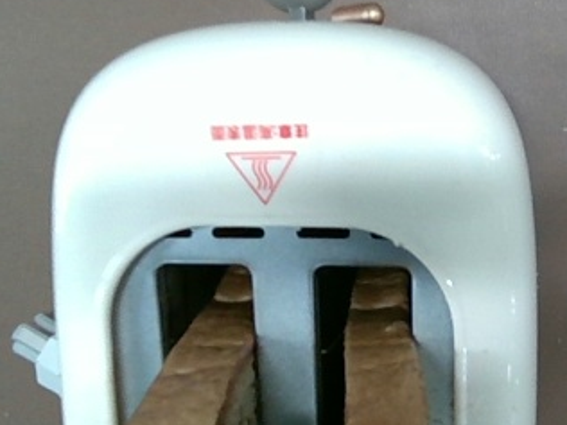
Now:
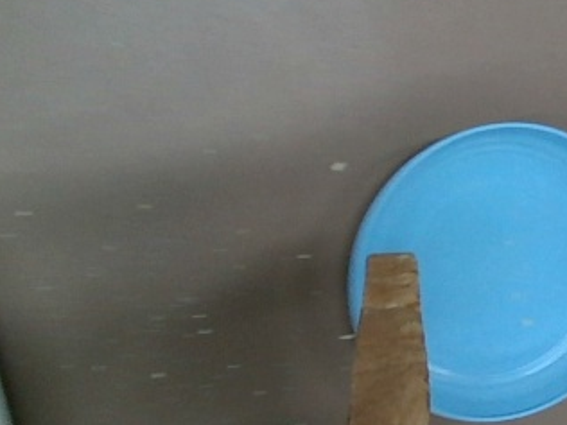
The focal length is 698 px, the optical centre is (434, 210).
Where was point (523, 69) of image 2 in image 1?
out of view
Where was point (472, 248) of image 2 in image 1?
out of view
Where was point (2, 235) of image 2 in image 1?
[555, 128]
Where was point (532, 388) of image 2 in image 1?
out of view
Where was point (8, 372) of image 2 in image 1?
hidden
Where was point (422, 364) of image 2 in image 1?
moved
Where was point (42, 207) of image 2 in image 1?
out of view
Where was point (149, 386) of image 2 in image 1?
out of view
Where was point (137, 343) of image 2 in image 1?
out of view
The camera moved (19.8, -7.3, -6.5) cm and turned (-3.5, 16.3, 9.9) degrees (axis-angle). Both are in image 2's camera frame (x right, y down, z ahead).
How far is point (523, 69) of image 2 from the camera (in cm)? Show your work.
In image 1: out of view, so can't triangulate
Estimated depth ≈ 44.4 cm
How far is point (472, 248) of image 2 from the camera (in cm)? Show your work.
In image 1: out of view, so can't triangulate
Estimated depth ≈ 45.5 cm
